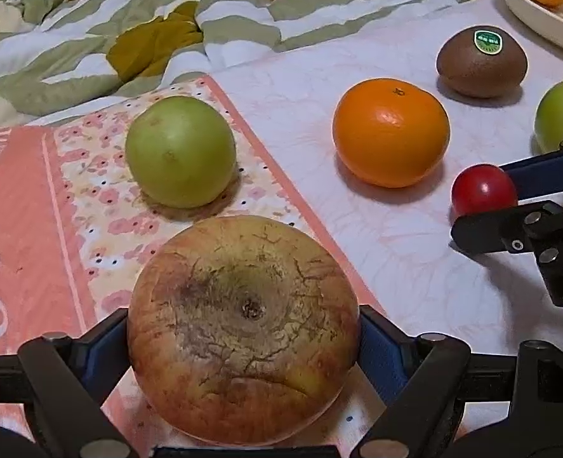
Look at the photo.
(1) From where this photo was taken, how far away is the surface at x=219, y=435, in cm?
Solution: About 11.4 cm.
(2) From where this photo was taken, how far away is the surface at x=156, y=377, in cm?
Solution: About 11.4 cm.
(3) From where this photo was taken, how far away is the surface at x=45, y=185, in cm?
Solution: About 23.4 cm.
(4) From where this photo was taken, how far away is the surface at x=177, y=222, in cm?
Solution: About 22.0 cm.
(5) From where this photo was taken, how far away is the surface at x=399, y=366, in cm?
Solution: About 10.9 cm.
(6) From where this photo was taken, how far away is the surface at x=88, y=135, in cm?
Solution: About 26.2 cm.
